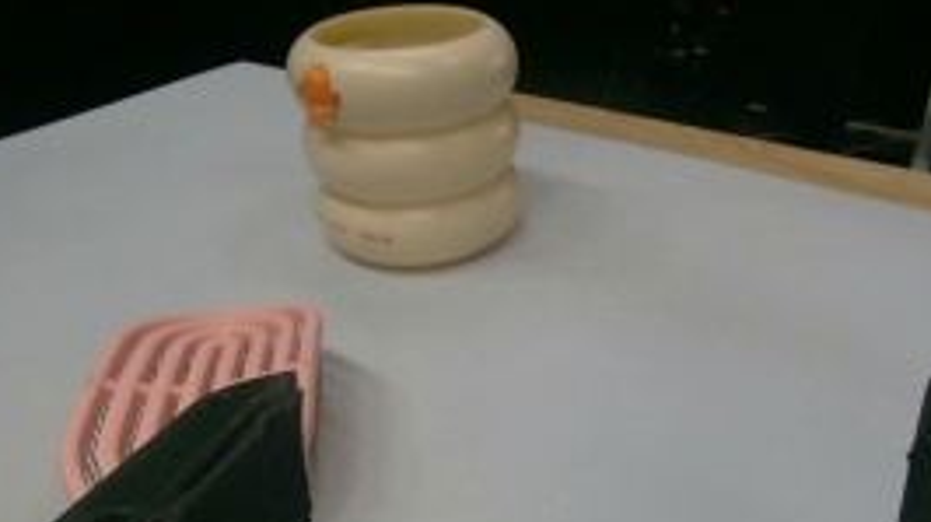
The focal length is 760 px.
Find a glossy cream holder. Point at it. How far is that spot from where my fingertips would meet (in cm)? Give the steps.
Where the fingertips would meet: at (587, 421), depth ~ 11.2 cm
Glossy cream holder: at (400, 71), depth ~ 30.4 cm
Forward = object depth - fingertip depth = 30.4 - 11.2 = 19.2 cm
Right of the fingertips ~ -5.9 cm
Down from the fingertips ~ -12.9 cm
Straight-line distance = sqrt(forward**2 + right**2 + down**2) = sqrt(19.2**2 + (-5.9)**2 + (-12.9)**2) = 23.9 cm
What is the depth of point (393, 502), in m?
0.245
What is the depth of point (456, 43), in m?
0.313
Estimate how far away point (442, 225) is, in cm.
34.8
